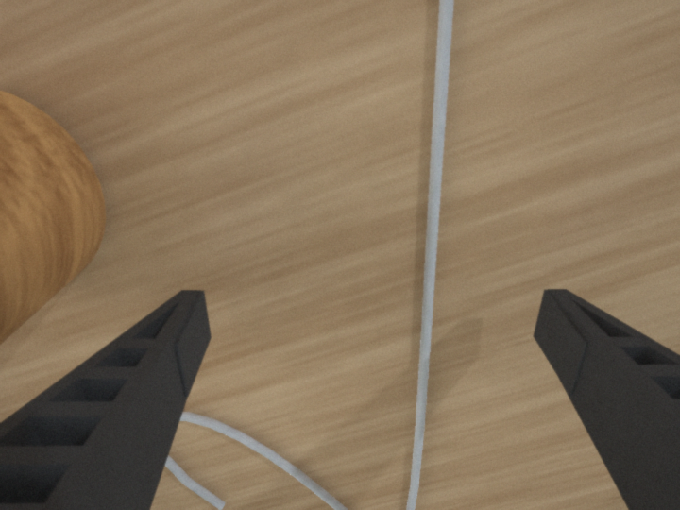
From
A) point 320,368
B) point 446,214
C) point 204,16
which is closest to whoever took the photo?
point 204,16

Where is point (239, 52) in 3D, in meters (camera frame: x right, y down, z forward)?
(-0.024, -0.048, 0.109)

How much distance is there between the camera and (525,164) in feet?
0.396

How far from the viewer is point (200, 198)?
124 millimetres

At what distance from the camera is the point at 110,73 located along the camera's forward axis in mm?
111

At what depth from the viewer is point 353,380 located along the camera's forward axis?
150 millimetres

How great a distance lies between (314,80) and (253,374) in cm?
9.1

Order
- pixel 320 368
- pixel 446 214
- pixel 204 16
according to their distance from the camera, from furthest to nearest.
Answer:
pixel 320 368 > pixel 446 214 > pixel 204 16

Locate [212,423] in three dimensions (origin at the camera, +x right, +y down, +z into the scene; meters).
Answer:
(-0.042, 0.056, 0.154)

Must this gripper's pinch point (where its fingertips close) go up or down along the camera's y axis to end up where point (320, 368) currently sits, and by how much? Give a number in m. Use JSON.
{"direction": "down", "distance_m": 0.021}

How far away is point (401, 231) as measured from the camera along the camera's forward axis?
0.128 meters

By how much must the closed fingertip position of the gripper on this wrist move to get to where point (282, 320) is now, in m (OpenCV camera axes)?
(-0.026, 0.004, 0.017)

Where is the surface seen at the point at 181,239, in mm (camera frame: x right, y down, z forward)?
(-44, -4, 129)

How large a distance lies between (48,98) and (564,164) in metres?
0.131

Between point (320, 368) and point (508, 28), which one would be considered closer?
point (508, 28)

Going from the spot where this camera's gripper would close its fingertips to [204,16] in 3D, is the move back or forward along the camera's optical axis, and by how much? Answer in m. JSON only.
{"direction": "back", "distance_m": 0.017}

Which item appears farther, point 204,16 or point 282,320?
point 282,320

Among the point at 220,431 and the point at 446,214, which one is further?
the point at 220,431

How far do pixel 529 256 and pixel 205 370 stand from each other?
10.5cm

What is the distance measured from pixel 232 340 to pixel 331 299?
3.4 centimetres

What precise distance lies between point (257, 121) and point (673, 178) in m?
0.110

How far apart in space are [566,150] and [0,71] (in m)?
0.140

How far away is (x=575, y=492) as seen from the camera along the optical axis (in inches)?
6.81

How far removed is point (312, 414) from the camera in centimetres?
15.6

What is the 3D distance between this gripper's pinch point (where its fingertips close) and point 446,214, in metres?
0.033

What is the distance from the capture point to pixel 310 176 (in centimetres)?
12.2

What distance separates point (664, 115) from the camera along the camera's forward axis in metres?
0.116
